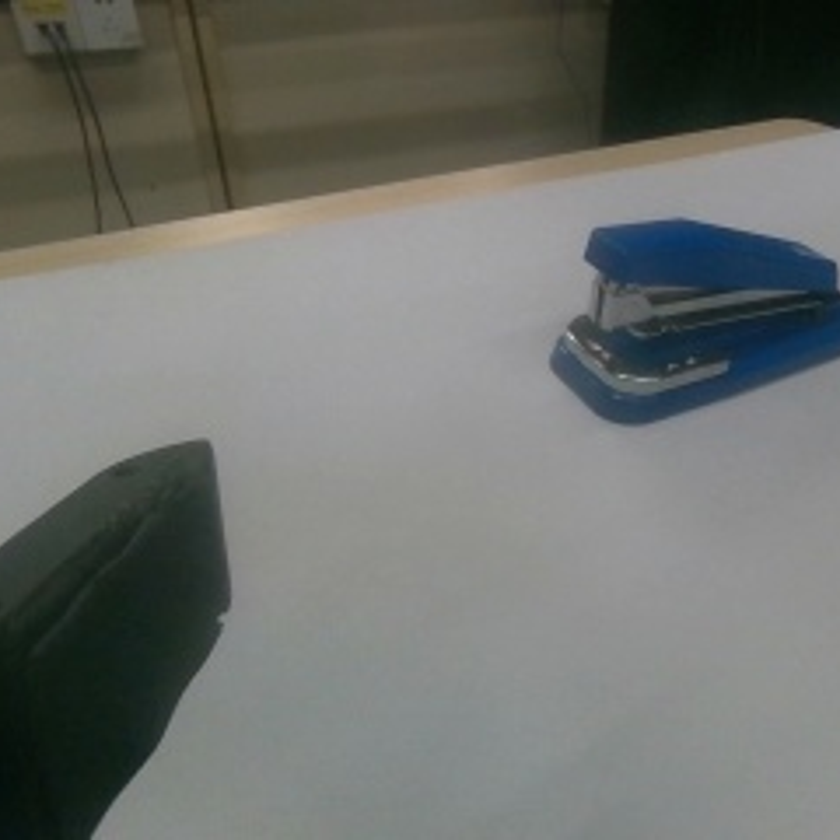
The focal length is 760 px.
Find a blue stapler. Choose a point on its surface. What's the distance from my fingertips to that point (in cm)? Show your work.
Where the fingertips would meet: at (565, 470), depth ≈ 11.4 cm
Blue stapler: at (719, 306), depth ≈ 29.2 cm
Ahead = object depth - fingertip depth = 29.2 - 11.4 = 17.8 cm
Right of the fingertips ≈ 7.4 cm
Down from the fingertips ≈ -5.1 cm
Total distance = √(ahead² + right² + down²) = √(17.8² + 7.4² + (-5.1)²) = 19.9 cm
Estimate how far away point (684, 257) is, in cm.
26.6
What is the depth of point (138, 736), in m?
0.071
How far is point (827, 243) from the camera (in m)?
0.409
